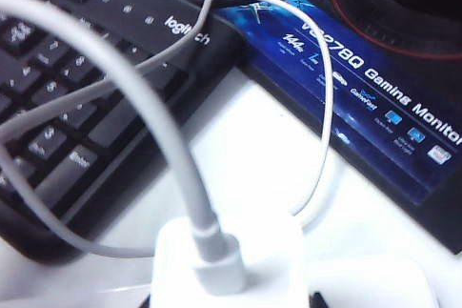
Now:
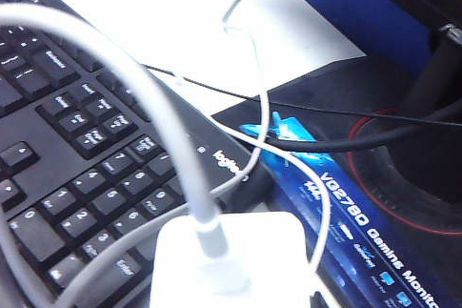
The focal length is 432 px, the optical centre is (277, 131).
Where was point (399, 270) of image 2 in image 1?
[407, 106]
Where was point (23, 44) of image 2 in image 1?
out of view
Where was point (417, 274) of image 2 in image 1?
[429, 105]
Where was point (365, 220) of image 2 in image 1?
[360, 62]
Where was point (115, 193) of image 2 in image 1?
[55, 84]
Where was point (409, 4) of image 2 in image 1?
out of view
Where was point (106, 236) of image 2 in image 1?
[52, 131]
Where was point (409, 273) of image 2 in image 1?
[419, 106]
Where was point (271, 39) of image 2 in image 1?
out of view
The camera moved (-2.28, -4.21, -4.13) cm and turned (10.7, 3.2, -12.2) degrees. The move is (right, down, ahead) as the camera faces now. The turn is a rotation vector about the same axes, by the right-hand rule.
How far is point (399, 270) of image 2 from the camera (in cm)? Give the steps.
In image 1: (407, 106)
Lens distortion: small
Corrected for the turn = (407, 106) rotated by (-10.7, -3.2, 12.2) degrees = (376, 212)
Parallax in y = 212 - 270 = -58 px
Pixels from centre = 212 - 131 = 81 px
Depth = (focal length * move down - pixels from centre * move ahead) / parallax = (432 * (-4.21) - 81 * (-4.13)) / (-58) = (-1818.72 - (-334.53)) / (-58) = -1484.19 / (-58) = 25.6 cm
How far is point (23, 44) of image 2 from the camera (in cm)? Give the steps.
In image 1: out of view, so can't triangulate
Depth by eye ~ 31.0 cm
